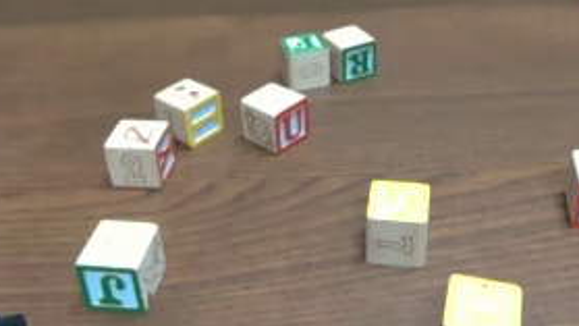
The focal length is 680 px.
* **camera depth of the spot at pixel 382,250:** 34 centimetres.
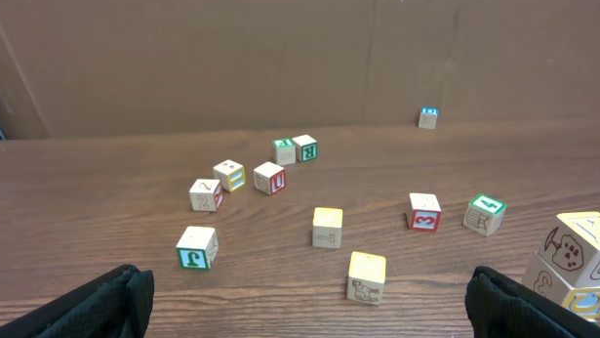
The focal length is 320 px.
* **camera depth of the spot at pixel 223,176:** 42 centimetres.
